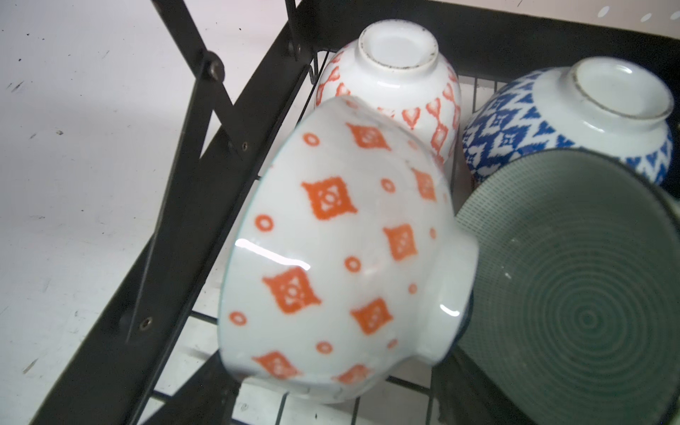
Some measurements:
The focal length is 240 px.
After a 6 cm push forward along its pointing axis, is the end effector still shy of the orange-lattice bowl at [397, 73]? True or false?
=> True
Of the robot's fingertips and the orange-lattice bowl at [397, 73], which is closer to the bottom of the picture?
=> The robot's fingertips
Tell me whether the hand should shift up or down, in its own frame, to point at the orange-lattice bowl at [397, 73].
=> Up
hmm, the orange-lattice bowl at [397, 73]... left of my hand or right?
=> Right
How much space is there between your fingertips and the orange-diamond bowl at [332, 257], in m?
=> 0.053 m
